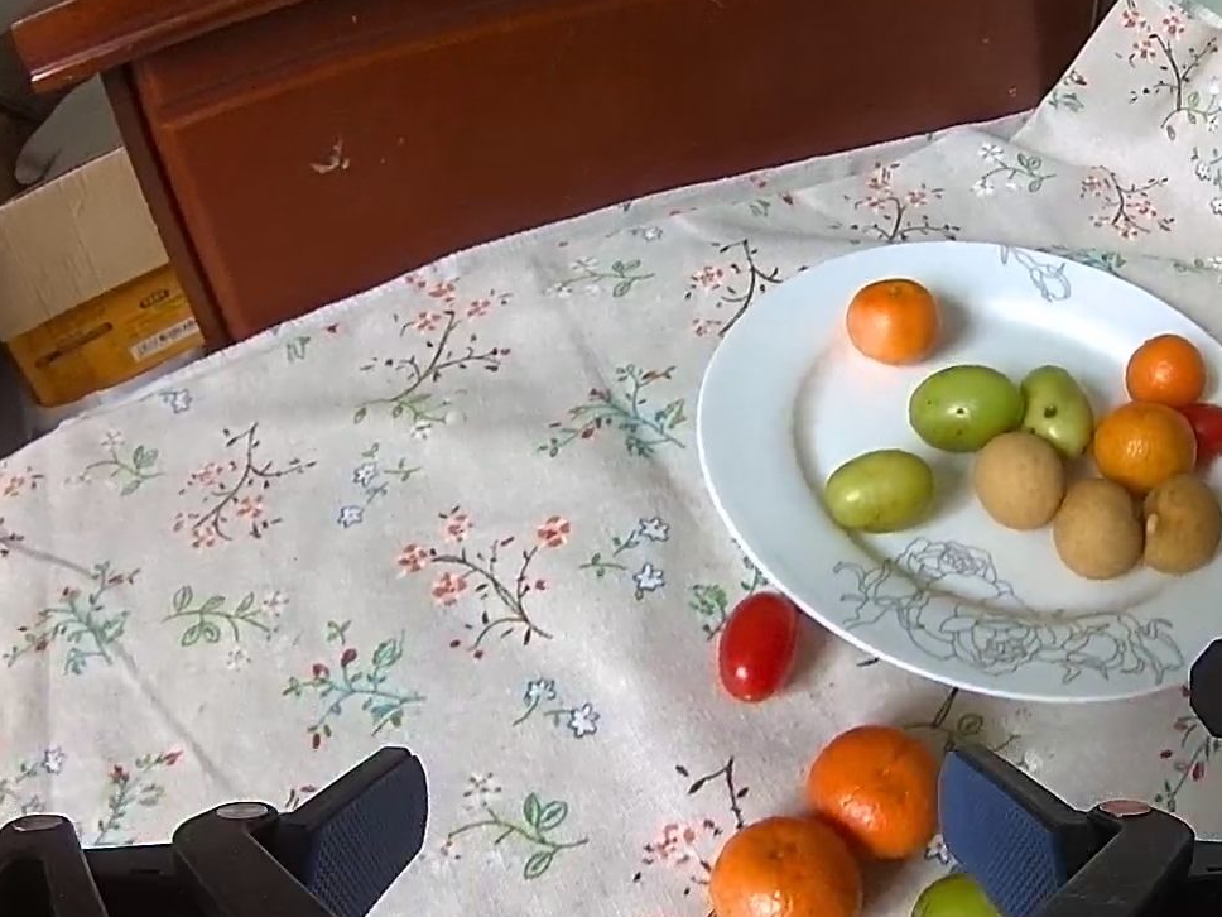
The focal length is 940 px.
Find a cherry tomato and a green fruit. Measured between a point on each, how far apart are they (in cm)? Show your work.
Cherry tomato: at (756, 643), depth ≈ 24.3 cm
Green fruit: at (960, 409), depth ≈ 28.0 cm
Difference in the image plane ≈ 9.4 cm
Depth difference = 28.0 - 24.3 = 3.7 cm
Distance = √(difference in the image plane² + depth difference²) = √(9.4² + 3.7²) = 10.1 cm
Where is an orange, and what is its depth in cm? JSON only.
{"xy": [784, 888], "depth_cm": 18.8}
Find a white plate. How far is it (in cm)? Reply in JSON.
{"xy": [967, 604], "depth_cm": 25.6}
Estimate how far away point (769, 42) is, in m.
0.35
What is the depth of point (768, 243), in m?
0.37
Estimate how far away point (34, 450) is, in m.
0.32
